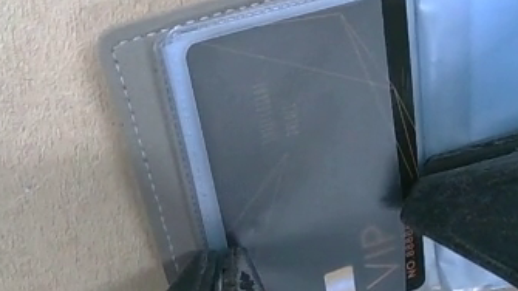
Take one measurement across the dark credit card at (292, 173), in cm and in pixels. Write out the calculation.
Actual size ~ 5.3 cm
Edges: (215, 191), (414, 146)
Size in pixels = sqrt((414 - 215)**2 + (191 - 146)**2) = 204 px
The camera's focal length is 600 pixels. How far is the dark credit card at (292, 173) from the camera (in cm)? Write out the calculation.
Depth = focal length * actual size / size in pixels = 600 * 5.3 / 204 = 15.6 cm
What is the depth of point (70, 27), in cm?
12.9
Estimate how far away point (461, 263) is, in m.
0.17
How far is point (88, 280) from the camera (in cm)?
14.6
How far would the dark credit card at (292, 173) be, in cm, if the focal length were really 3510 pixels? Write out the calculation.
Depth = focal length * actual size / size in pixels = 3510 * 5.3 / 204 = 91.2 cm
